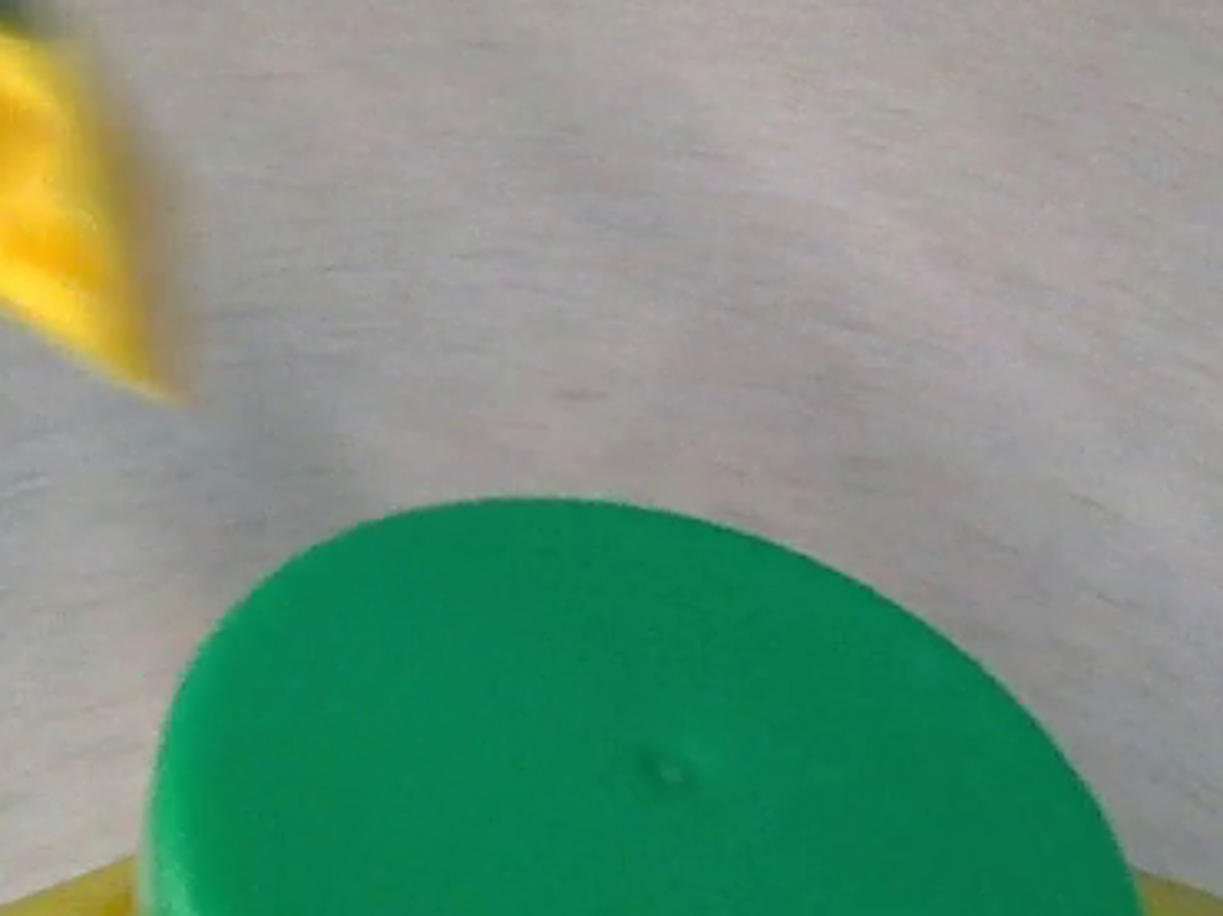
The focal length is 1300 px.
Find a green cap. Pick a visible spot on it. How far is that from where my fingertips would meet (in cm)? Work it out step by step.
Where the fingertips would meet: at (619, 907), depth ≈ 9.3 cm
Green cap: at (606, 861), depth ≈ 5.0 cm
Ahead = object depth - fingertip depth = 5.0 - 9.3 = -4.3 cm
Right of the fingertips ≈ -0.1 cm
Down from the fingertips ≈ -1.8 cm
Distance = √(ahead² + right² + down²) = √((-4.3)² + (-0.1)² + (-1.8)²) = 4.7 cm
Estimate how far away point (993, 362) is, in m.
0.383
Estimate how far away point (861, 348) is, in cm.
38.9
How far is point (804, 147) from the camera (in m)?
0.437
